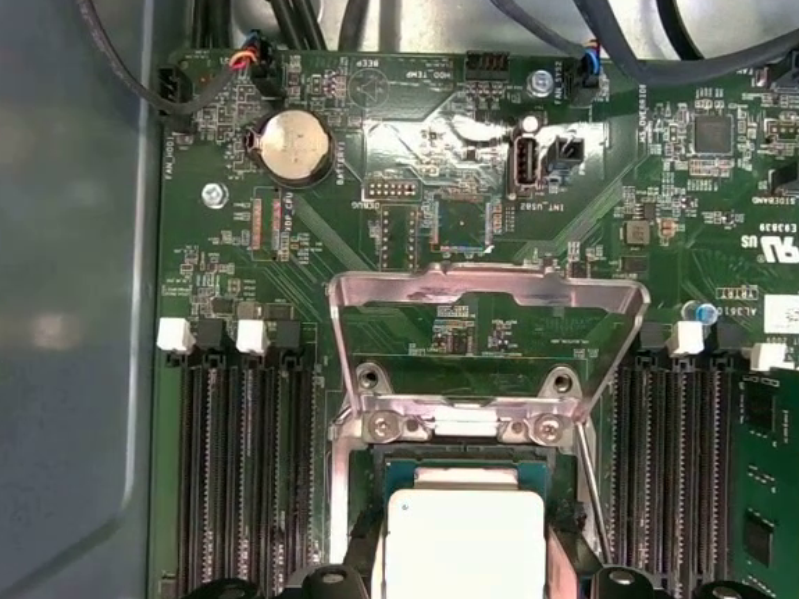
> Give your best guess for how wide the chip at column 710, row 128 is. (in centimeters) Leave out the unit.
1.1
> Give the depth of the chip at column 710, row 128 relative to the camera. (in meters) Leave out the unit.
0.162
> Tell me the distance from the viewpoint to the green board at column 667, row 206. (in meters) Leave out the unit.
0.162
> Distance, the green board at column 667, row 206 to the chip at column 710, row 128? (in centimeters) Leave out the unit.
2.7
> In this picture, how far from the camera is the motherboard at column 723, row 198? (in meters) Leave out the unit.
0.163
